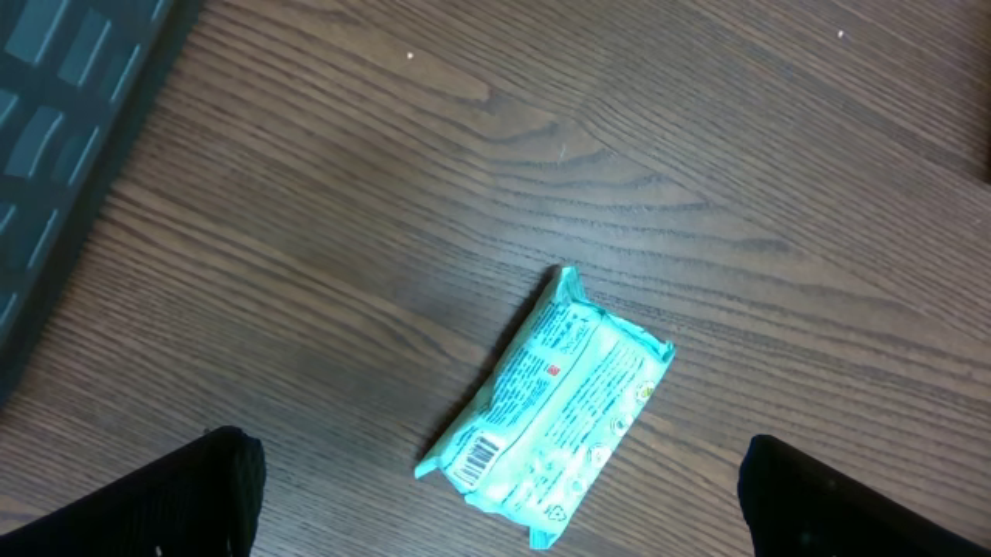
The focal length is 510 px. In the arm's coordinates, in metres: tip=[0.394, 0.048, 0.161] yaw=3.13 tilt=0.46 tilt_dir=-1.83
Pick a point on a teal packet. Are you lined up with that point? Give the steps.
Teal packet: pixel (521, 454)
Spot straight below the gripper: (454, 341)
Offset right in the image ~ 0.032 m
Offset up in the image ~ -0.053 m
Image right, in the arm's axes = (cos(yaw), sin(yaw)) = (cos(3.13), sin(3.13)) = (-1.000, 0.012)
Image up, in the arm's axes = (-sin(yaw), cos(yaw)) = (-0.012, -1.000)
Move = offset right * image right + offset up * image up = 0.032 * (-1.000, 0.012) + (-0.053) * (-0.012, -1.000) = (-0.031, 0.053) m
Goal = tip + move = (0.394, 0.048) + (-0.031, 0.053) = (0.363, 0.101) m
Distance to move = sqrt((-0.031)**2 + 0.053**2) = 0.061 m
Lined up (within 0.02 m)? 0.061 >= 0.02, so no
